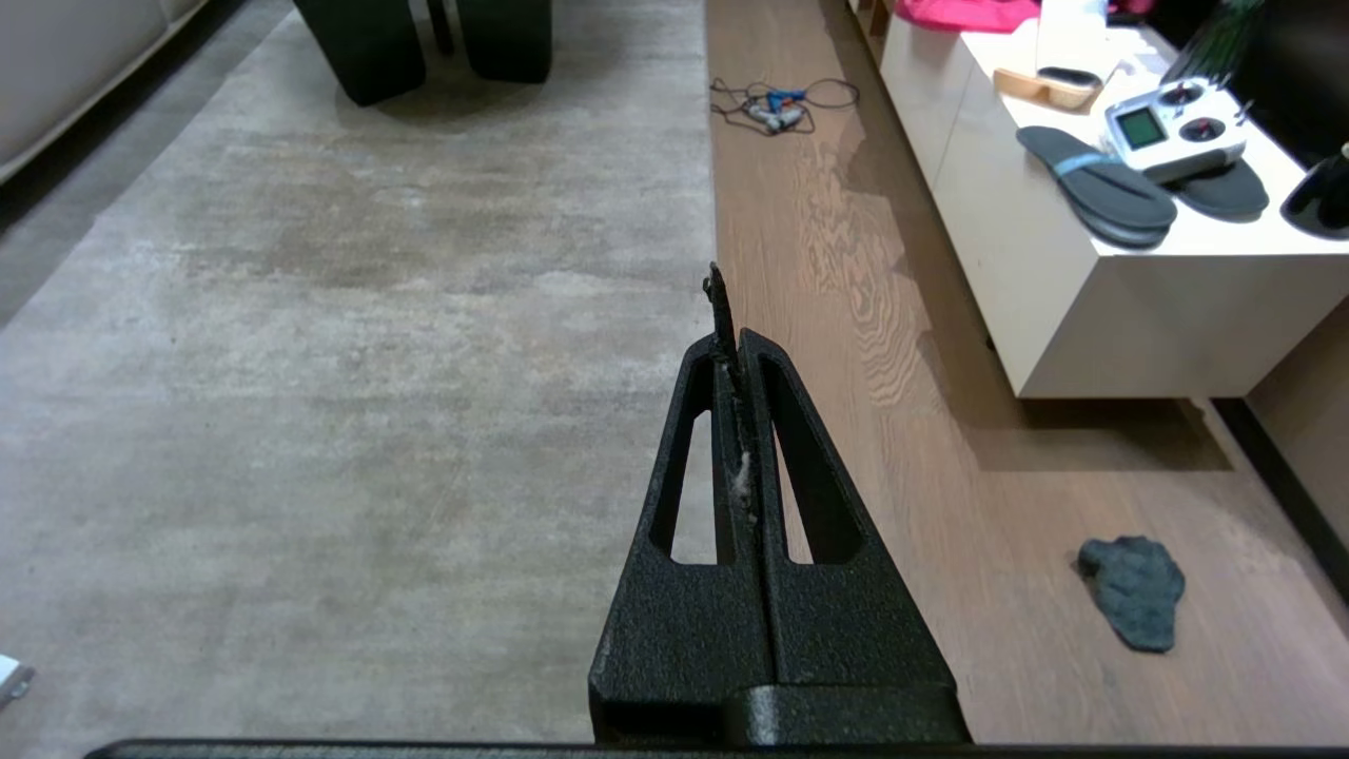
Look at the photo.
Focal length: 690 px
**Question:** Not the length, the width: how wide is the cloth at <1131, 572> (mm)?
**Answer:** 125 mm

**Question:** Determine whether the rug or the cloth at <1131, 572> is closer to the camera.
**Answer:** The cloth

